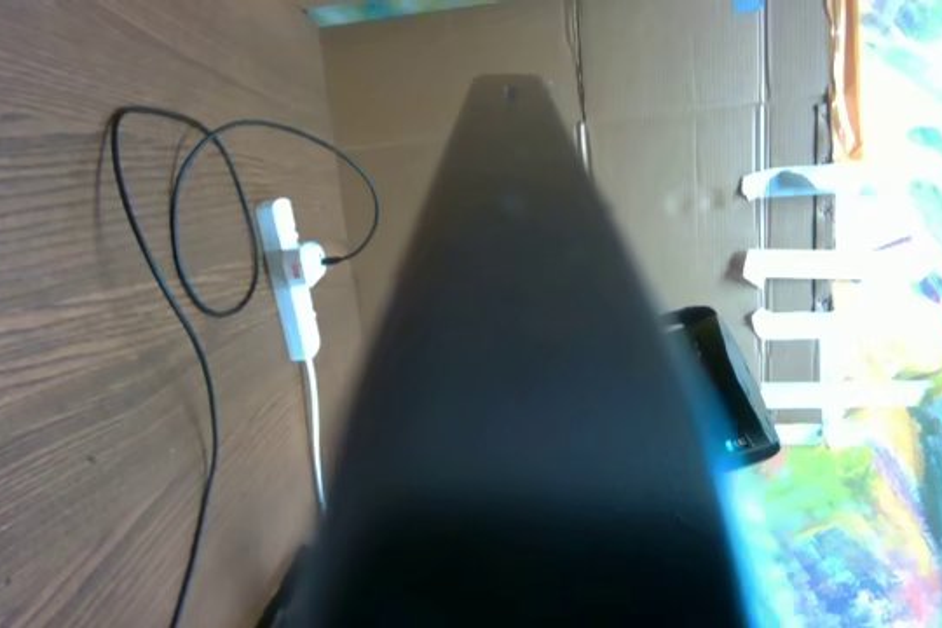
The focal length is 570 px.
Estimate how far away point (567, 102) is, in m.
0.98
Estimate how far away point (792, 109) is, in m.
0.95
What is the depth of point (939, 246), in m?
0.98
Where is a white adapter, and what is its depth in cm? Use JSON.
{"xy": [293, 260], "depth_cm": 68.2}
